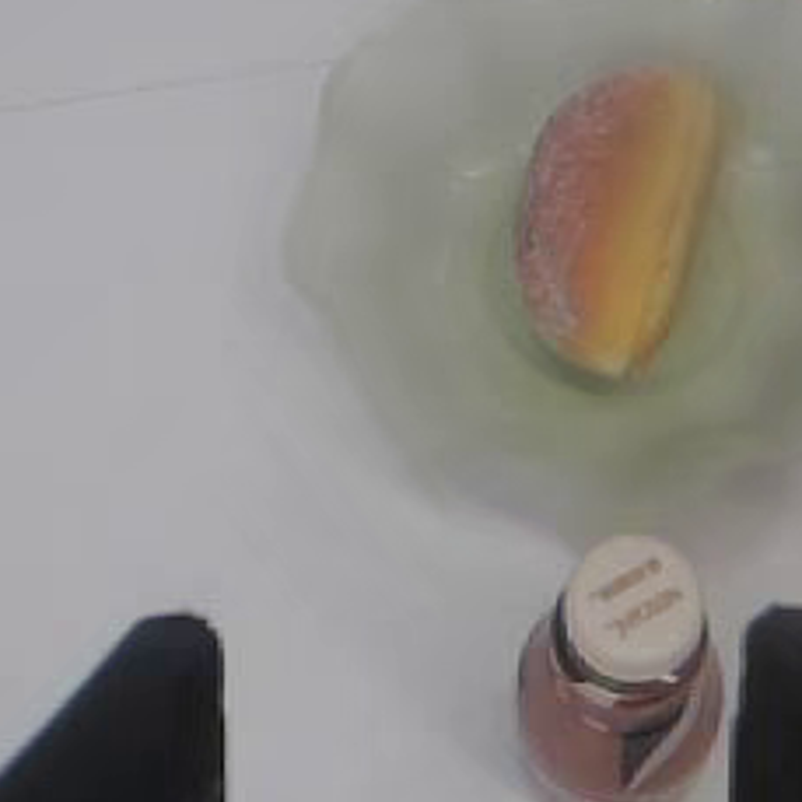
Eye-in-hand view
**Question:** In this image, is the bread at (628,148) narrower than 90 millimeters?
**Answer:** Yes

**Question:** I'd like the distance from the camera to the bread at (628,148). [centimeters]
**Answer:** It's roughly 56.1 centimeters from the lens.

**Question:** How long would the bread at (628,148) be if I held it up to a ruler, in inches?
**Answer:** Probably 4.2 inches.

